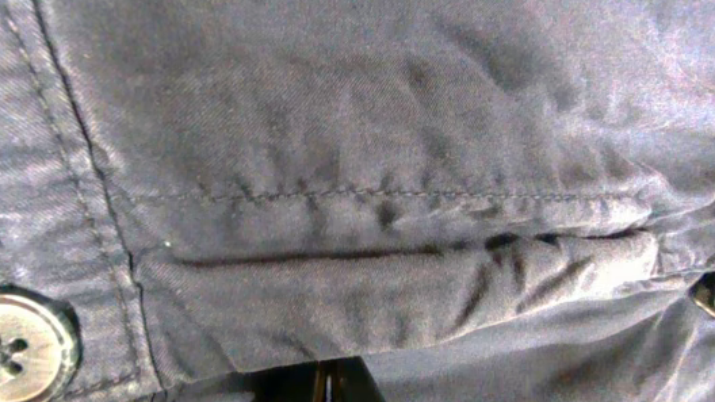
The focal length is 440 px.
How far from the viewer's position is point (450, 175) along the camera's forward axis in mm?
89

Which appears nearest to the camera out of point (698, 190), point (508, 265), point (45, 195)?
point (45, 195)

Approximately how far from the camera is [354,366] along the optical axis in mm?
78

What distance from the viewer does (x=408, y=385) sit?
111 millimetres

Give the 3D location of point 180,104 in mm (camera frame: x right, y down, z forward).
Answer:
(-27, -15, 65)

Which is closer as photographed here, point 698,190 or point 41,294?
point 41,294

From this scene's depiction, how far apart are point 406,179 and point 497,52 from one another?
33 millimetres

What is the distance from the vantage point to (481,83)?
0.09 metres

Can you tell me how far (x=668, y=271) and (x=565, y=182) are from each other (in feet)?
0.21

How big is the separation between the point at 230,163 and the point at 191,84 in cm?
1.3

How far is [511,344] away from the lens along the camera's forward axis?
0.408ft

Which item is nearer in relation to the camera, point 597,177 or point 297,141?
point 297,141

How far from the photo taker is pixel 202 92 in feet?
0.22

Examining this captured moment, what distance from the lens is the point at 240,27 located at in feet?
0.22

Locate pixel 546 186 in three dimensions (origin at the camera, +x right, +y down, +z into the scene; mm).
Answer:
(43, -3, 103)

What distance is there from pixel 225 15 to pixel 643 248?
0.13 metres

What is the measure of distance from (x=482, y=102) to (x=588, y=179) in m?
0.04

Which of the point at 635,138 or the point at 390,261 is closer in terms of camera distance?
the point at 390,261

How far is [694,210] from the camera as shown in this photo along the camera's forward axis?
14.0cm

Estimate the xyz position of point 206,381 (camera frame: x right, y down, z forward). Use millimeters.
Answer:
(-29, 35, 82)

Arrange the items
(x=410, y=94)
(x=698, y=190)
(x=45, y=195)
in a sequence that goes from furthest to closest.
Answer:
1. (x=698, y=190)
2. (x=410, y=94)
3. (x=45, y=195)

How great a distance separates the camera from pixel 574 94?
10.3 cm

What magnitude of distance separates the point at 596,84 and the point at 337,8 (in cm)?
6.7
